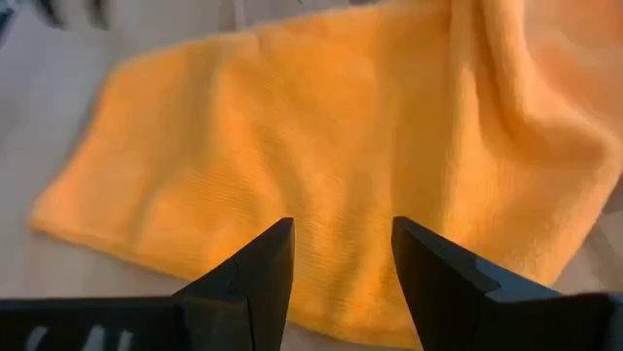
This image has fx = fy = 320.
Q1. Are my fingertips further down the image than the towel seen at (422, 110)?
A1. yes

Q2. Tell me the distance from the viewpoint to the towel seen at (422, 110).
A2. approximately 16.7 cm

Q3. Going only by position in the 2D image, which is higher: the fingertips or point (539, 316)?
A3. the fingertips

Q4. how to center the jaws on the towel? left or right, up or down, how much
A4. 4.6 cm right / 3.0 cm up

